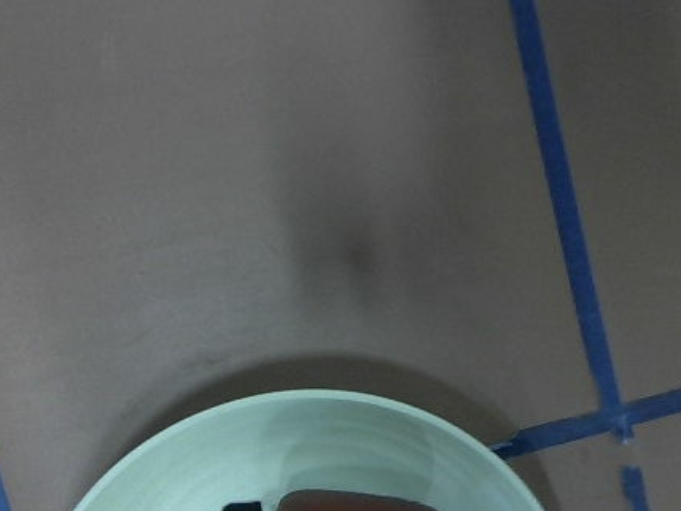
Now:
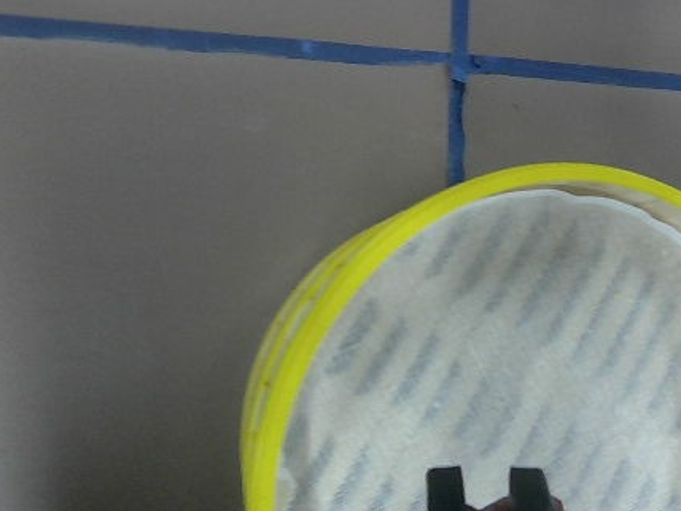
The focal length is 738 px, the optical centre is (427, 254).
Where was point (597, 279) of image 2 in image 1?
out of view
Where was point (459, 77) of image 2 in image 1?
out of view
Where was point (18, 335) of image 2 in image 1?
[672, 152]
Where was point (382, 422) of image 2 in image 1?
out of view
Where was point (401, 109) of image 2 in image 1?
out of view
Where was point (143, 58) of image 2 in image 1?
out of view
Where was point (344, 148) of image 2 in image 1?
out of view
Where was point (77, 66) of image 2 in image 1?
out of view
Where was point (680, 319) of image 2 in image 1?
out of view
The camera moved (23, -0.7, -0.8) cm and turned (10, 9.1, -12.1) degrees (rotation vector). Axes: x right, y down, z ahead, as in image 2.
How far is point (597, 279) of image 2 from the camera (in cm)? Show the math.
In image 1: out of view, so can't triangulate
Estimated depth ≈ 30.2 cm
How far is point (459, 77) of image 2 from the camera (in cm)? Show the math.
In image 1: out of view, so can't triangulate
Estimated depth ≈ 38.6 cm
